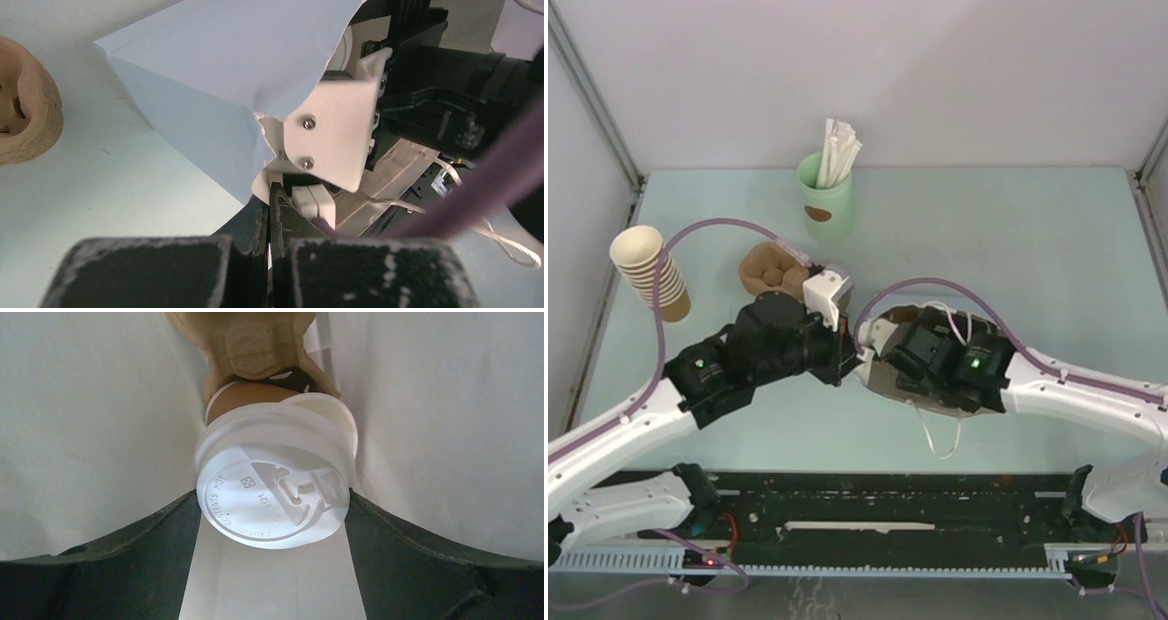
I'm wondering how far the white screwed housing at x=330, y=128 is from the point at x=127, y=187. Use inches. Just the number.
11.1
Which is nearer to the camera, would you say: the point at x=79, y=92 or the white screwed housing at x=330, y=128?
white screwed housing at x=330, y=128
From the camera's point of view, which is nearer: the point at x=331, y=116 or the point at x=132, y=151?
point at x=331, y=116
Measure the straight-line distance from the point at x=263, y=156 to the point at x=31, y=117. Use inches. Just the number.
9.3
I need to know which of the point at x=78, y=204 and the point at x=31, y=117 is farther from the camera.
point at x=78, y=204
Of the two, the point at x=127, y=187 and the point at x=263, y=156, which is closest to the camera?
point at x=263, y=156
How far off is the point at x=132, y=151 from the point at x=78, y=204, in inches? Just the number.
3.0
